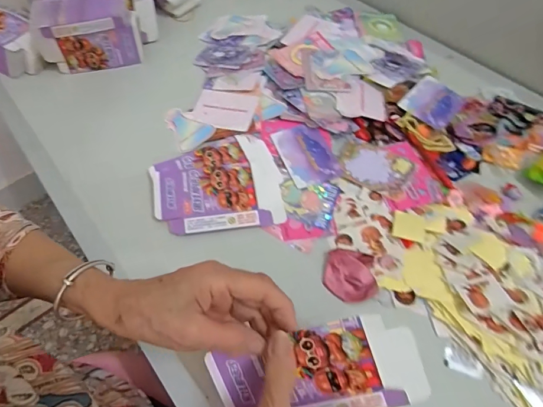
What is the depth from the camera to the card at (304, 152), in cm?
46.4
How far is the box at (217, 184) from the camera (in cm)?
44.0
